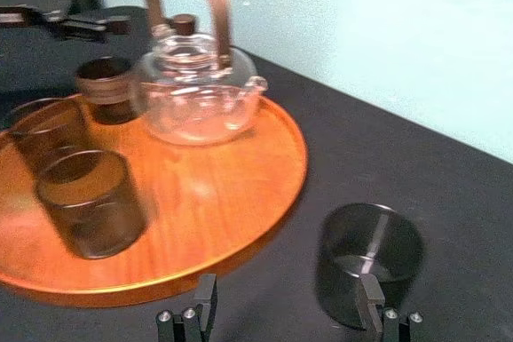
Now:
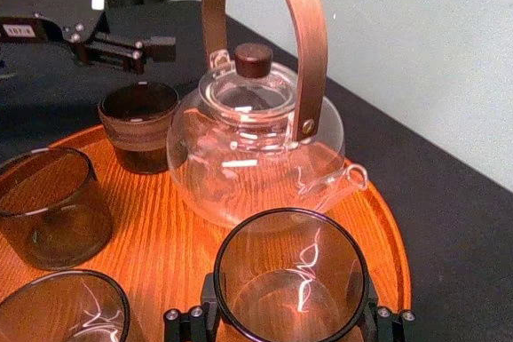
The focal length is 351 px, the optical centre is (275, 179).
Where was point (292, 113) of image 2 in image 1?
[214, 54]
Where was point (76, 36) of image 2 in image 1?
[54, 18]
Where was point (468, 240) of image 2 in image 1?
[347, 135]
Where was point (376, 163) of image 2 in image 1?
[288, 101]
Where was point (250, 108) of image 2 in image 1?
[186, 54]
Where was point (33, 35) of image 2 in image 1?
[21, 20]
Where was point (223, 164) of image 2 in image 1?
[173, 93]
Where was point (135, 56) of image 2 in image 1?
[101, 29]
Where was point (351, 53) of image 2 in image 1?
[263, 30]
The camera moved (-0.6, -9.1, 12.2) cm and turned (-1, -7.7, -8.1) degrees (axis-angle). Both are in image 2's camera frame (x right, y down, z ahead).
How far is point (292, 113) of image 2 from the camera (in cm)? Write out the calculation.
In image 1: (214, 54)
Lens distortion: small
With the camera's turn undone = (214, 54) rotated by (1, 7.7, 8.1) degrees = (280, 44)
Shift in y = 44 - 113 = -69 px
Pixels from centre = 44 - 179 = -135 px
Depth = (focal length * move down - pixels from centre * move ahead) / shift = (351 * (-9.1) - (-135) * 12.2) / (-69) = (-3194.1 - (-1647)) / (-69) = -1547.1 / (-69) = 22.4 cm
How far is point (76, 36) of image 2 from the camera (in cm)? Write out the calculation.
In image 1: (54, 18)
Lens distortion: small
With the camera's turn undone = (54, 18) rotated by (1, 7.7, 8.1) degrees = (136, -3)
Shift in x = 136 - 76 = 60 px
Pixels from centre = 136 - 275 = -139 px
Depth = (focal length * move right - pixels from centre * move ahead) / shift = (351 * (-0.6) - (-139) * 12.2) / 60 = (-210.6 - (-1695.8)) / 60 = 1485.2 / 60 = 24.8 cm
